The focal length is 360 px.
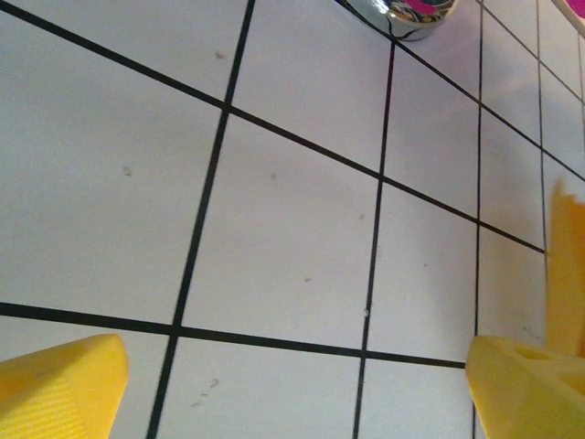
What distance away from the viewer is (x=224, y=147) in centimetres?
16.3

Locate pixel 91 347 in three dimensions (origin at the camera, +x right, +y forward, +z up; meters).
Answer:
(-0.045, 0.082, -0.029)

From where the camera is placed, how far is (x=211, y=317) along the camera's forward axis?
0.149 m

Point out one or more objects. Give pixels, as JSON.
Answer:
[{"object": "paper", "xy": [567, 265]}]

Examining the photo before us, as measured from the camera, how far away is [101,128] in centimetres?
13.7

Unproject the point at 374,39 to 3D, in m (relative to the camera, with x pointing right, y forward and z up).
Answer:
(0.053, 0.230, 0.117)

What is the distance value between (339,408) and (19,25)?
8.14 inches

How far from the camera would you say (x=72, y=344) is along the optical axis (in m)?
0.085

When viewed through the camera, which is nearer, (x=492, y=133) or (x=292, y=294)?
(x=292, y=294)

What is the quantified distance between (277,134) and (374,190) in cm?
6.8

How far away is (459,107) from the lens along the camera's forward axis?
0.889 feet

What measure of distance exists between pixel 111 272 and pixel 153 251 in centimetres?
1.6

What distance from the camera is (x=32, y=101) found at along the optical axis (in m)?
0.126

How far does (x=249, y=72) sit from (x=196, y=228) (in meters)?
0.082

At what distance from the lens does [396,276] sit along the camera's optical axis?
20.9cm

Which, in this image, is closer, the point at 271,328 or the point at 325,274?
the point at 271,328

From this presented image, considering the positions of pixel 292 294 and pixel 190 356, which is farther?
pixel 292 294

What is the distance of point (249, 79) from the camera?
0.176 meters
